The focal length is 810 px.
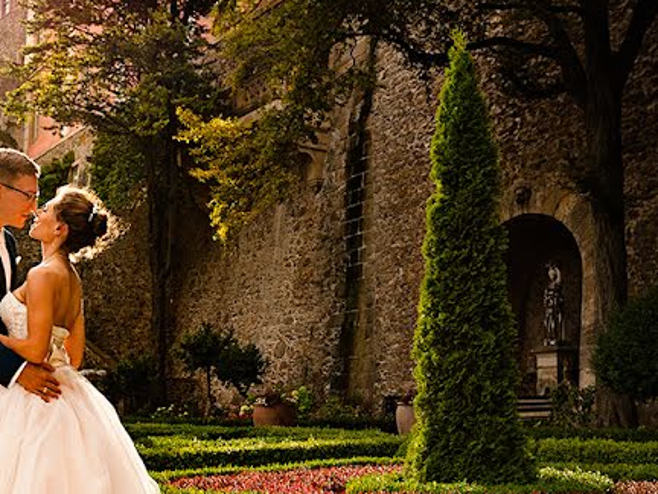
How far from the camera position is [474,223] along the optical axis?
16.5 ft

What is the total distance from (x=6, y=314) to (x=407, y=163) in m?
13.4

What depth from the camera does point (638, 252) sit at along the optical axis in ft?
39.4

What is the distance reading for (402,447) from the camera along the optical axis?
8089mm

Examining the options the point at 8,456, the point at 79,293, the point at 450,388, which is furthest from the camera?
the point at 450,388

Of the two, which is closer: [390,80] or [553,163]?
[553,163]

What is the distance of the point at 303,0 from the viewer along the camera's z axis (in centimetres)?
1093

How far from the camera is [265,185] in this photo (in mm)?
13227

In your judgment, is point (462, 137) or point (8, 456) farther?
point (462, 137)

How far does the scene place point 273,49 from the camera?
11.5 m

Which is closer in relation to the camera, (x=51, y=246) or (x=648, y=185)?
(x=51, y=246)

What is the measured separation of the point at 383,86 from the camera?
56.0 ft

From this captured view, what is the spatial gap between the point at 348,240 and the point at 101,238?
1399cm

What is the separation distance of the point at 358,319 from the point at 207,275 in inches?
270

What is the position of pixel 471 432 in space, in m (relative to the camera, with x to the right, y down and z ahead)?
(0.85, 1.11, 4.83)

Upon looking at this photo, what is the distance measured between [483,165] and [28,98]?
52.3ft

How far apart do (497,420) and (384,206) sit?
11.7m

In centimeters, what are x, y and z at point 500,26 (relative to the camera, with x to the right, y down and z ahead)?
(291, -373, 1425)

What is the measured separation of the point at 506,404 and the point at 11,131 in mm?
30438

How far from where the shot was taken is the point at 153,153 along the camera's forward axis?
19111 millimetres

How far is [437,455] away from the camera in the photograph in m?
4.85

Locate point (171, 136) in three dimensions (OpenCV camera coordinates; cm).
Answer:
(-374, -259, 1935)

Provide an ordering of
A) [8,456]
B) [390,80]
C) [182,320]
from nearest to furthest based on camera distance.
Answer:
[8,456], [390,80], [182,320]
